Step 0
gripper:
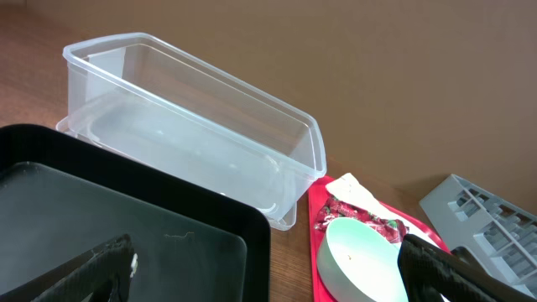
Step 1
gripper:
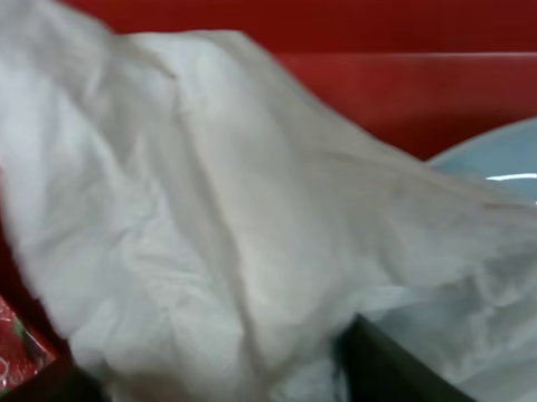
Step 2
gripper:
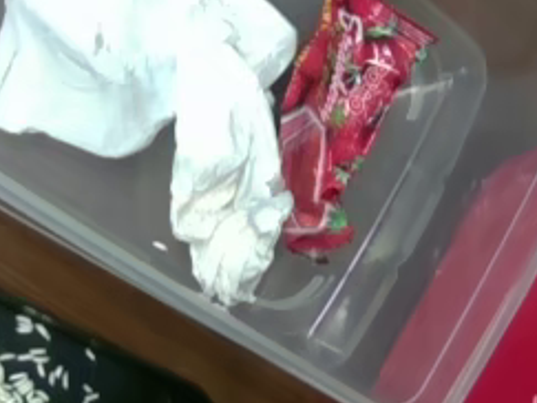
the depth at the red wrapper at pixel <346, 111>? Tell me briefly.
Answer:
Approximately 32.6 centimetres.
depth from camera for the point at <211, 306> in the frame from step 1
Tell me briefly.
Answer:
It's roughly 7.0 centimetres from the lens.
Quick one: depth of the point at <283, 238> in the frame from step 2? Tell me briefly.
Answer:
Looks like 30.7 centimetres.
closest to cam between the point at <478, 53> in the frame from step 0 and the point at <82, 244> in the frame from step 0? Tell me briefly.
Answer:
Looks like the point at <82, 244> in the frame from step 0.
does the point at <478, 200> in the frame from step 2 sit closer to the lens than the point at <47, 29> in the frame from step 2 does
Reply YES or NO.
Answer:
NO
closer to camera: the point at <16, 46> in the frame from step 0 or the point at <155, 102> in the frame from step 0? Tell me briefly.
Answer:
I'd say the point at <155, 102> in the frame from step 0.
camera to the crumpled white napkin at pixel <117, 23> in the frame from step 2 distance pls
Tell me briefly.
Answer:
Somewhere near 27.8 centimetres.
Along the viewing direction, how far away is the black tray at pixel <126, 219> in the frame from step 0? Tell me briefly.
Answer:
27.3 centimetres, roughly.
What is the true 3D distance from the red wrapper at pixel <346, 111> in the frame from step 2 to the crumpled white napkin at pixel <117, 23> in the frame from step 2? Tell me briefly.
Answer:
I'd say 10.9 centimetres.
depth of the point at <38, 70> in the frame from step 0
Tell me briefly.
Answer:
The camera is 40.3 centimetres from the point at <38, 70> in the frame from step 0.
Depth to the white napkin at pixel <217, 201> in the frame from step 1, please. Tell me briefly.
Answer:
Roughly 7.7 centimetres.
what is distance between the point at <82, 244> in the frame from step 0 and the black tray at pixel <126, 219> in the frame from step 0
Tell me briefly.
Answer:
I'd say 4.4 centimetres.
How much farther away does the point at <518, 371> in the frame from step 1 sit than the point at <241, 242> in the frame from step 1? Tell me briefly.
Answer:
By about 2.9 centimetres.
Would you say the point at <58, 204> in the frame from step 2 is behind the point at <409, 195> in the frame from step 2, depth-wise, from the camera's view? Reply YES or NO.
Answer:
NO
